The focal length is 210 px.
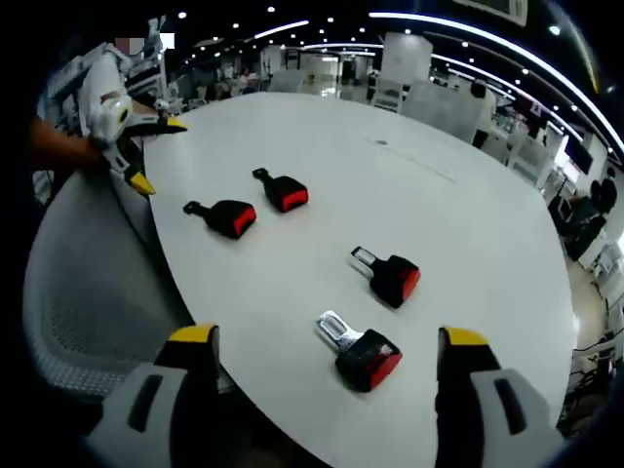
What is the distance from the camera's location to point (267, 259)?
252 mm

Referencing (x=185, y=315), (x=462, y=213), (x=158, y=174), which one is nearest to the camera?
(x=185, y=315)

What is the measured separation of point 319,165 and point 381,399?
421mm

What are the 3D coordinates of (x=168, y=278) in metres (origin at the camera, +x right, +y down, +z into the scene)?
(-0.221, 0.058, 0.239)

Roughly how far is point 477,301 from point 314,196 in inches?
11.99

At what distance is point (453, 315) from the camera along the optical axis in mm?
201

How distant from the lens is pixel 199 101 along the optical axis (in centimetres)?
359.0

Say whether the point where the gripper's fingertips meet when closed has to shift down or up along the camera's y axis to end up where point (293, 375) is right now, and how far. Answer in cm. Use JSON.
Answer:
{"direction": "down", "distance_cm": 6.6}

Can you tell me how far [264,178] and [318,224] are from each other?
15.4 centimetres

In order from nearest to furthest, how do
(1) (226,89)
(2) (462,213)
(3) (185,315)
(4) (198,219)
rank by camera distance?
(3) (185,315) → (4) (198,219) → (2) (462,213) → (1) (226,89)

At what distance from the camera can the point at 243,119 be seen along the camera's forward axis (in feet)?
2.415

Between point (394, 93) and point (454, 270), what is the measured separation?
3455mm

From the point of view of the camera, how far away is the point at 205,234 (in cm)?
27.8

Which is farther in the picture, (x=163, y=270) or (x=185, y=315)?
(x=163, y=270)

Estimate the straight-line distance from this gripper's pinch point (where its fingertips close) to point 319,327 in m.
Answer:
0.077

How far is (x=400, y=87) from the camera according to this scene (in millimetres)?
2442

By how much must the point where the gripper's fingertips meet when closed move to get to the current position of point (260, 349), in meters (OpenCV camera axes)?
(-0.062, 0.048, 0.051)

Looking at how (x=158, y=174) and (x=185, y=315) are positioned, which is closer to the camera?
(x=185, y=315)

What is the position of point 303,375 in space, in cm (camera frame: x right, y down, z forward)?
(-1.5, 12.8, 16.2)

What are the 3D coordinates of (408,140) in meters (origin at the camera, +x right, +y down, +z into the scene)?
(0.300, -0.331, 0.596)

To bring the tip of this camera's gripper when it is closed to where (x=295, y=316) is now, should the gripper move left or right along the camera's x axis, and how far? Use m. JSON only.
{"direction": "left", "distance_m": 0.029}

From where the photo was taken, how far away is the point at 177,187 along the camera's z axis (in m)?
0.371

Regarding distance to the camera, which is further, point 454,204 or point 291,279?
point 454,204

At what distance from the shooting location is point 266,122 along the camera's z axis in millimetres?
678

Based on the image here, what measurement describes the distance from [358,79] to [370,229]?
573.9 centimetres

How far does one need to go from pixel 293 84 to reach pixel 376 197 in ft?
5.439

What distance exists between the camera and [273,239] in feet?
0.906
